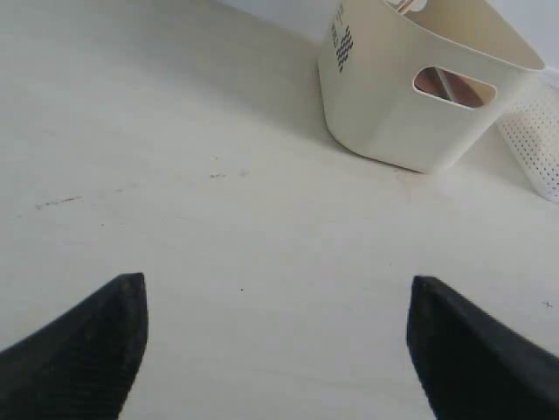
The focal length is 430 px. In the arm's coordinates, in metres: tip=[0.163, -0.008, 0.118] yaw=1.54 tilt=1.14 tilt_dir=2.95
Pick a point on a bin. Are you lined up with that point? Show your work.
Bin: pixel (384, 122)
Spot straight below the gripper: below the image
Error right in the image ≈ 0.146 m
Error up in the image ≈ 0.276 m
Image right, in the arm's axes = (cos(yaw), sin(yaw)) = (cos(1.54), sin(1.54)) = (0.031, 1.000)
Image up, in the arm's axes = (-sin(yaw), cos(yaw)) = (-1.000, 0.031)
Move = error right × image right + error up × image up = 0.146 × (0.031, 1.000) + 0.276 × (-1.000, 0.031) = (-0.271, 0.155) m
Target = tip + move = (0.163, -0.008) + (-0.271, 0.155) = (-0.108, 0.147) m
Length of the move = √((-0.271)² + 0.155²) = 0.312 m
Lined up (within 0.02 m)? 0.312 ≥ 0.02, so no
